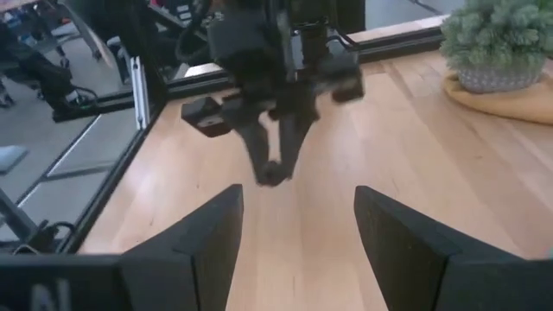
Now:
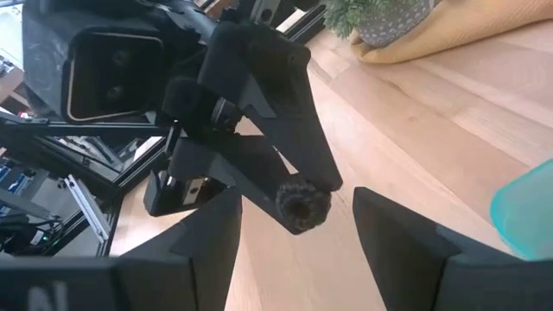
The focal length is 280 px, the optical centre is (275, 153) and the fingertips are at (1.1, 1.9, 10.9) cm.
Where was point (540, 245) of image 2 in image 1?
out of view
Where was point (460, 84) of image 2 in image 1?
[532, 151]
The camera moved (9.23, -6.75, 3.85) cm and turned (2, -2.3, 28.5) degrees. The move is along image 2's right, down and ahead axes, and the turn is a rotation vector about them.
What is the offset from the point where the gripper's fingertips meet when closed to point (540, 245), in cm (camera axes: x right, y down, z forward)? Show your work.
Same point in image 1: out of view, so can't triangulate
Estimated depth ≈ 12.9 cm
Right of the camera ≈ 12.4 cm
Down from the camera ≈ 4.3 cm
Offset = (right, down, depth) - fingertips = (12.4, 4.3, 12.9) - (1.1, 1.9, 10.9) = (11.3, 2.4, 2.0) cm
Between the fingers? no
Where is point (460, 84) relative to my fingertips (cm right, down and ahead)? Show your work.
Same point in image 1: (532, 151)
Lens distortion: small
Without the rotation = (532, 151) rotated by (-2, 2.3, -28.5) degrees = (520, 32)
Disparity in x = 520 - 460 = 60 px
Pixels from centre = 520 - 275 = 245 px
Depth = (focal length · move right - pixels from centre · move ahead) / disparity = (280 · 9.23 - 245 · 3.85) / 60 = (2584.4 - 943.25) / 60 = 1641.15 / 60 = 27.4 cm
Right of the camera ≈ 18.5 cm
Down from the camera ≈ -6.8 cm
Offset = (right, down, depth) - fingertips = (18.5, -6.8, 27.4) - (1.1, 1.9, 10.9) = (17.4, -8.7, 16.5) cm
Between the fingers? no
